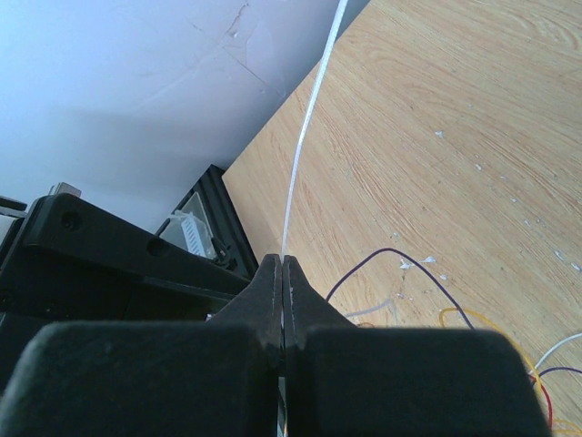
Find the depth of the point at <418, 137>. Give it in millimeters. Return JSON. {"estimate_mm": 441}
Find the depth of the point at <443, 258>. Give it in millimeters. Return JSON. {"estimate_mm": 377}
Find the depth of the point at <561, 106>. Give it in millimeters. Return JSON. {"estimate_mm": 345}
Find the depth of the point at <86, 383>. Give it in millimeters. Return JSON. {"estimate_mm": 30}
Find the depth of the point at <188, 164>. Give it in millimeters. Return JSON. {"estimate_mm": 736}
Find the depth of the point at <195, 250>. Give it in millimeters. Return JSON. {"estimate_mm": 688}
